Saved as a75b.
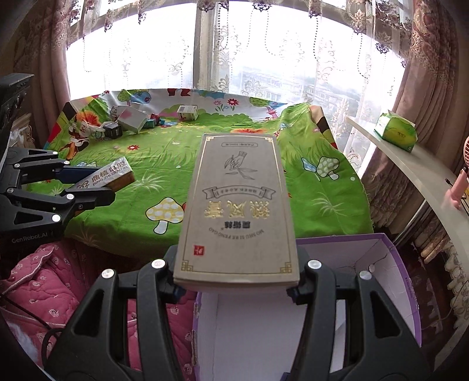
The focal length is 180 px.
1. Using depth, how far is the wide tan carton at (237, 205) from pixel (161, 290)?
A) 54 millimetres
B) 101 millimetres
A)
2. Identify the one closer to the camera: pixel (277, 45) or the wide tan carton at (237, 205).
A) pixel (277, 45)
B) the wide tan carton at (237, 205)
B)
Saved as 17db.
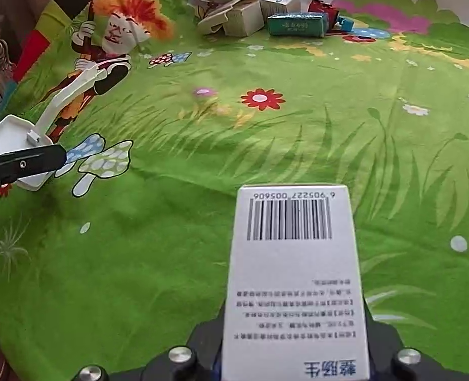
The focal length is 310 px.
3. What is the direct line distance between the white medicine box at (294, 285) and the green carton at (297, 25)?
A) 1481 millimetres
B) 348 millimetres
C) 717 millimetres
B)
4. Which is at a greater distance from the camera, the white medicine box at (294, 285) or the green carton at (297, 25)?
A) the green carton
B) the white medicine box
A)
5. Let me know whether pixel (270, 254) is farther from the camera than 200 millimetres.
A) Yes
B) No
B)
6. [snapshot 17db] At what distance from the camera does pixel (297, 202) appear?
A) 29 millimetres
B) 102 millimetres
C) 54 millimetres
B)
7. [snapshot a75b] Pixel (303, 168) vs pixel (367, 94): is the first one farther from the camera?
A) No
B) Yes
A)
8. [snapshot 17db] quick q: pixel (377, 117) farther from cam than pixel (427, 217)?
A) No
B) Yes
B)
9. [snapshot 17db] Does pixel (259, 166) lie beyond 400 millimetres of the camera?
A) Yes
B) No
B)
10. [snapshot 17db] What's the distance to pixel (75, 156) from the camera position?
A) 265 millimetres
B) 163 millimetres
A)
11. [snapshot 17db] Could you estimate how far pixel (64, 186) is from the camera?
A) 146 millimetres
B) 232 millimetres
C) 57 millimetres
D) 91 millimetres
B)
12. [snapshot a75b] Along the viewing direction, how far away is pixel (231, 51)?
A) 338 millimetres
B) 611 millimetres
B)
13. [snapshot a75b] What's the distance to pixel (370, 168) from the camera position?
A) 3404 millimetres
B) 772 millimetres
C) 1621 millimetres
B)
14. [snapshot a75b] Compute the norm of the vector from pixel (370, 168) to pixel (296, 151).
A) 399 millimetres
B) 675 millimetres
B)
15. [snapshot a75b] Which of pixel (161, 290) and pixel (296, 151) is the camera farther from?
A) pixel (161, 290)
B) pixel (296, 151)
B)
